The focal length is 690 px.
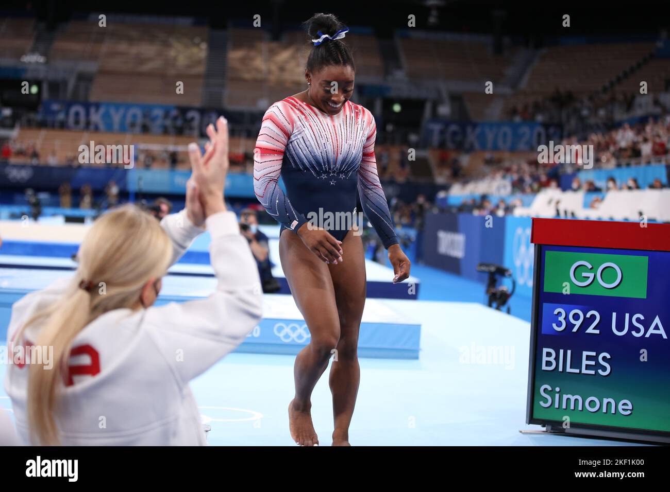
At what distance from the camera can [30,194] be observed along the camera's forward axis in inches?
711

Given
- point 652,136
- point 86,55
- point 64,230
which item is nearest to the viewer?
point 64,230

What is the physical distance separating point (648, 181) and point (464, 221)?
3514 millimetres

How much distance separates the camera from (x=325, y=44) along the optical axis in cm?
277

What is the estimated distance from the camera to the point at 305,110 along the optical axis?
2.86 metres

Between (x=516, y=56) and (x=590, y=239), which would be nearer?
(x=590, y=239)

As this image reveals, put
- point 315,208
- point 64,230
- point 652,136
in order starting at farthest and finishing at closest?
point 652,136, point 64,230, point 315,208

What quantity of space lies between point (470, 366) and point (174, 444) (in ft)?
12.5

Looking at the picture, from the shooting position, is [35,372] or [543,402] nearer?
[35,372]

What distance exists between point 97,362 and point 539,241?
8.53ft

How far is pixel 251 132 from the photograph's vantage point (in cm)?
2584

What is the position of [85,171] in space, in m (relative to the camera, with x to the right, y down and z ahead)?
(-8.47, -2.53, 23.38)

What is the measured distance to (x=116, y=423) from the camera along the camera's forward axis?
1471 millimetres

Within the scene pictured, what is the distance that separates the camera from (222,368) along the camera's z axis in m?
4.79

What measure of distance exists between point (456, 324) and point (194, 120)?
70.8ft

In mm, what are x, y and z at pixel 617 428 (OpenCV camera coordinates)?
(1384, 896, 3373)

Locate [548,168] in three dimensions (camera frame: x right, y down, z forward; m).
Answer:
(5.72, -2.08, 18.47)

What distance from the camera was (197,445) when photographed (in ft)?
5.38

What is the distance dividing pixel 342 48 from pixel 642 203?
7950 mm

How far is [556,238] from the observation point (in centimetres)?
349

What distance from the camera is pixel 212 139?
66.4 inches

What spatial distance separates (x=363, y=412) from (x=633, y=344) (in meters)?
1.43
